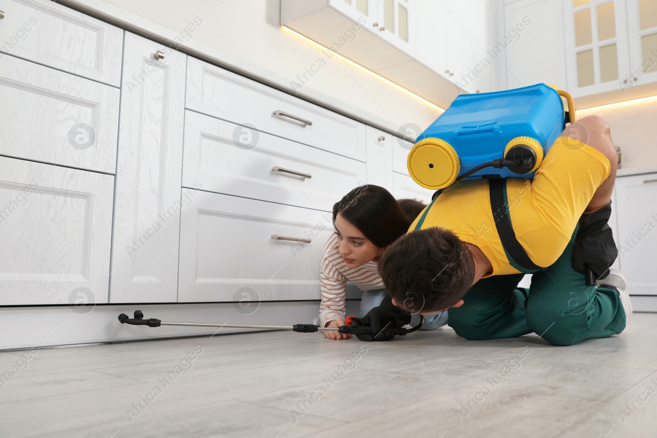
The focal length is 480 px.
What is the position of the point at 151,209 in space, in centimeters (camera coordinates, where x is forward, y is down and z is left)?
(126, -2, 47)

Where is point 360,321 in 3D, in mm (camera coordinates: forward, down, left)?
(1317, 282, -87)

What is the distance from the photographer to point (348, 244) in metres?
1.40

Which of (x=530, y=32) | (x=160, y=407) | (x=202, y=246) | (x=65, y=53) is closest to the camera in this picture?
(x=160, y=407)

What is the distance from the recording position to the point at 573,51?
3.36m

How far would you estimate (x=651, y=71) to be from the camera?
10.1ft

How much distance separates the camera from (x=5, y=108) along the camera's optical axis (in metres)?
1.03

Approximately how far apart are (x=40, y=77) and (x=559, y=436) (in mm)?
1198

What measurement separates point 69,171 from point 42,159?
0.20 ft

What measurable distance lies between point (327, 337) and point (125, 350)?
0.54 m

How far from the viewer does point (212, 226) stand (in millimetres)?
1395

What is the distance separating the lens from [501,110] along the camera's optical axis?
1034mm

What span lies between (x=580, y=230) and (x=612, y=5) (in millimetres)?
2798

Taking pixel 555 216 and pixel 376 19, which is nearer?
pixel 555 216

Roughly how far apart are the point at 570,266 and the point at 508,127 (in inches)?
18.2

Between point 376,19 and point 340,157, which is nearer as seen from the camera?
point 340,157

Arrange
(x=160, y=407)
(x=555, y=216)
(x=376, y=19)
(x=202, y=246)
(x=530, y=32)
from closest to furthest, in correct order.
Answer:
(x=160, y=407), (x=555, y=216), (x=202, y=246), (x=376, y=19), (x=530, y=32)

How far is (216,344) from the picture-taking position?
3.96 ft

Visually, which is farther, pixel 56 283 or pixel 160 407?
pixel 56 283

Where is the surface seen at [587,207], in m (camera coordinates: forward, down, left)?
(1.18, -0.03, -0.64)

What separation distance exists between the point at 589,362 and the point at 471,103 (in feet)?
2.01

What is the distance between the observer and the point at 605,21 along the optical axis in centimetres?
324

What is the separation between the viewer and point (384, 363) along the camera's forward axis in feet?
3.00
